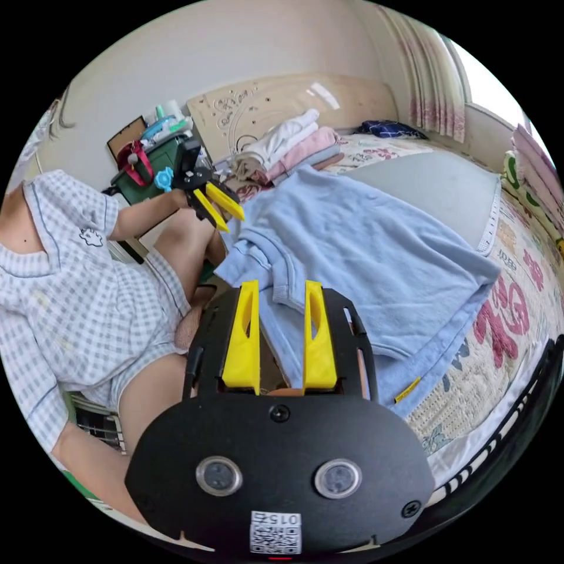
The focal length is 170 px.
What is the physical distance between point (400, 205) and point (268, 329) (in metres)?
0.41

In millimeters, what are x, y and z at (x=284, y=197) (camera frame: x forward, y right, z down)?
(451, 8, -269)

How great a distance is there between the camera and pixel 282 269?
295mm

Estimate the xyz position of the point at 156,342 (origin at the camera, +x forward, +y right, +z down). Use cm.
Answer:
(37.7, -35.3, 15.5)

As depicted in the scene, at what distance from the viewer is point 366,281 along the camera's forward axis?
0.24m

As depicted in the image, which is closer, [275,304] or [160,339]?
[275,304]

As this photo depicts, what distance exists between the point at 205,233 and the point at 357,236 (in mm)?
557

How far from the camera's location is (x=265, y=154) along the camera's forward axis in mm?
451

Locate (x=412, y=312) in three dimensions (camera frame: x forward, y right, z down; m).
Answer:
(0.192, 0.188, 0.035)

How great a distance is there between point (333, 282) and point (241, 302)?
7.41 inches

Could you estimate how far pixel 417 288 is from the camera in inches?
8.20

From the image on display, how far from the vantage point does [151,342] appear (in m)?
0.36

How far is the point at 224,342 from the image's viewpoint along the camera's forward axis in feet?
0.24

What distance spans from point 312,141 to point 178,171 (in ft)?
1.86

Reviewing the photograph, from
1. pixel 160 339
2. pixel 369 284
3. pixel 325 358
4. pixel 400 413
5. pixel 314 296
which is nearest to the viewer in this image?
pixel 325 358

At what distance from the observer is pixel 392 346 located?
17.9 cm

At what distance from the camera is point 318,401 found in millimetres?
47

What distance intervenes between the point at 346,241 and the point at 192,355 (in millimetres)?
304

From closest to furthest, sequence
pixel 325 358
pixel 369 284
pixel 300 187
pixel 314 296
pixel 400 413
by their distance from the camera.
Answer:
pixel 325 358 < pixel 314 296 < pixel 400 413 < pixel 369 284 < pixel 300 187

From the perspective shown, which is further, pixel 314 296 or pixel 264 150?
pixel 264 150

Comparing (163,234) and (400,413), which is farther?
(163,234)

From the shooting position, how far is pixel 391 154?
58.5cm

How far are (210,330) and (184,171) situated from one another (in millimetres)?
361
